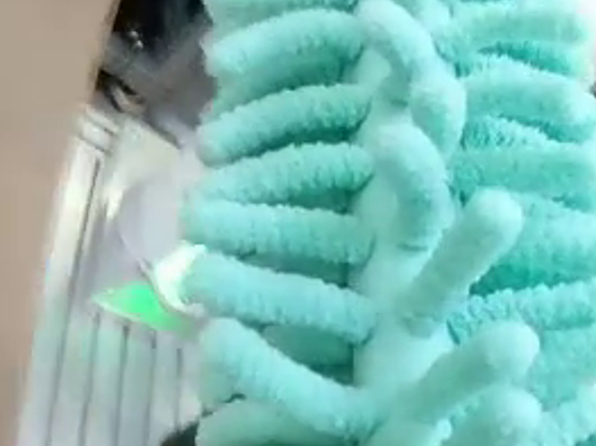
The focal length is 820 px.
Of the two, the spot at pixel (12, 361) and the spot at pixel (134, 263), the one nearest the camera is the spot at pixel (12, 361).
Along the optical axis, the spot at pixel (123, 57) is offset behind the spot at pixel (162, 340) by 1.63 meters.
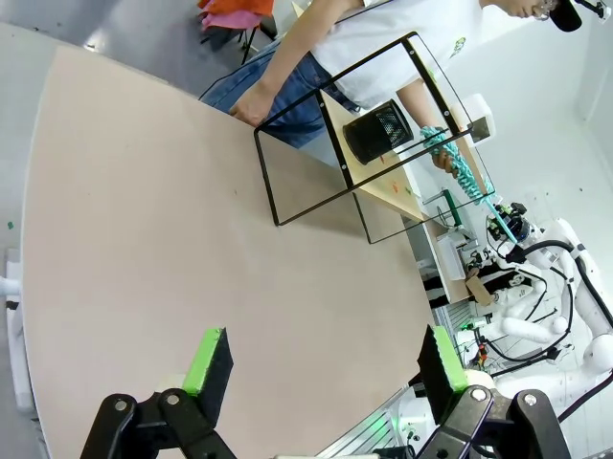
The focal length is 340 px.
Of the two, the spot at pixel (77, 396) and the spot at pixel (318, 223), the one nearest the camera is the spot at pixel (77, 396).
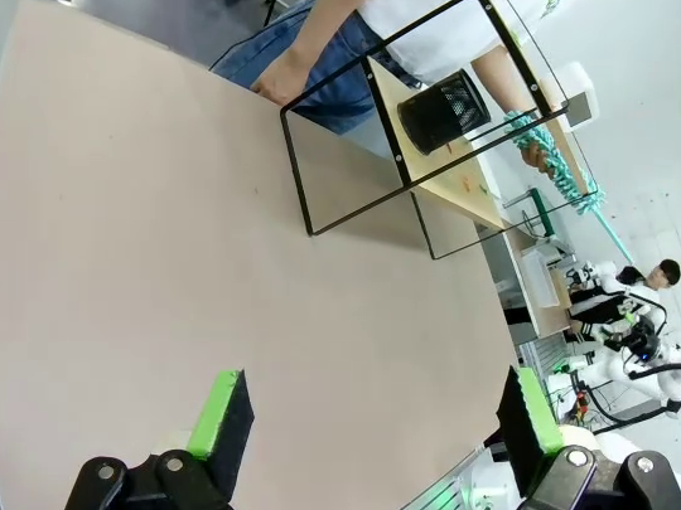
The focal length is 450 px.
Of the two, the spot at pixel (85, 181) and the spot at pixel (293, 404), the one nearest the camera is the spot at pixel (85, 181).
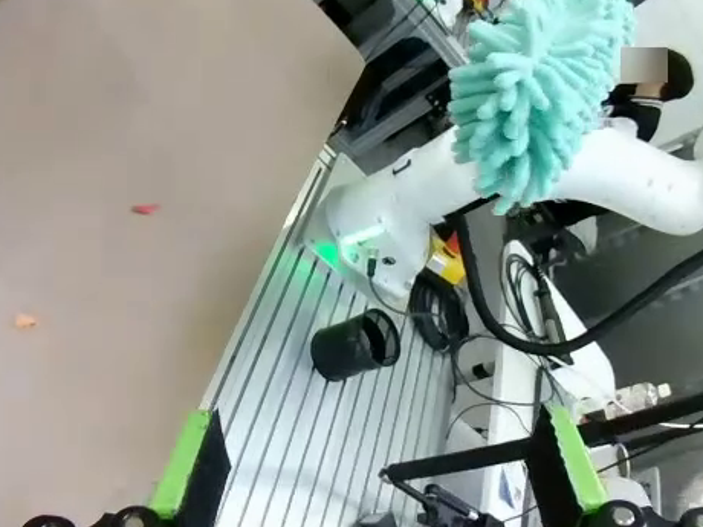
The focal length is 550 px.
Of the two, the spot at pixel (43, 191) and the spot at pixel (275, 57), the one nearest the camera is the spot at pixel (43, 191).
